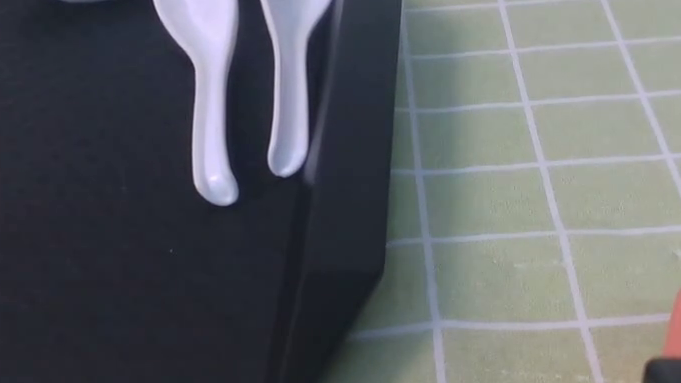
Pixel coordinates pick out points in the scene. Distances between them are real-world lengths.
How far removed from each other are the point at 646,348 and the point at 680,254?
0.044 metres

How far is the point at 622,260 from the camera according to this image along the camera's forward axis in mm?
303

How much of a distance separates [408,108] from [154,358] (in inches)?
5.99

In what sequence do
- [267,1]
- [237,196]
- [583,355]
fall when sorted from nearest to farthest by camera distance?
[583,355], [237,196], [267,1]

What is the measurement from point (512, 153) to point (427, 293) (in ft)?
0.261

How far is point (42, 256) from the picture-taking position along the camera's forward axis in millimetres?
314

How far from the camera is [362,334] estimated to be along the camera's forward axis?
285 mm

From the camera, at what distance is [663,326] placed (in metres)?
0.281

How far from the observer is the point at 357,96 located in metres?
0.329

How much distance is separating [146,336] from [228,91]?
0.416 ft

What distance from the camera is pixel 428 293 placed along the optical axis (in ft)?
0.973

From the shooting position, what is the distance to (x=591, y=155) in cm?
34.4

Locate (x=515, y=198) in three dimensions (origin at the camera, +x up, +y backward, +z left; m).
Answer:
(-0.003, -0.328, -0.064)

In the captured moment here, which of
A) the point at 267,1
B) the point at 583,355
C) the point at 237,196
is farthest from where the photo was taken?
the point at 267,1

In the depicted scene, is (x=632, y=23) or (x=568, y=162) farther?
(x=632, y=23)

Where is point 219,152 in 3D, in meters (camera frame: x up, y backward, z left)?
(0.014, -0.329, 0.044)

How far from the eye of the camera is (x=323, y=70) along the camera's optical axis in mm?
356

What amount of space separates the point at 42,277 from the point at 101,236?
0.081 feet

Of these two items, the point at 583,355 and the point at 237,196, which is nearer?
the point at 583,355

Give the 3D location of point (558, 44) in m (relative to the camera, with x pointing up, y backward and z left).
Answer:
(0.065, -0.399, -0.096)

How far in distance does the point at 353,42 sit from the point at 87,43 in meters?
0.132

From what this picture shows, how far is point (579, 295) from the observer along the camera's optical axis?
0.958 feet
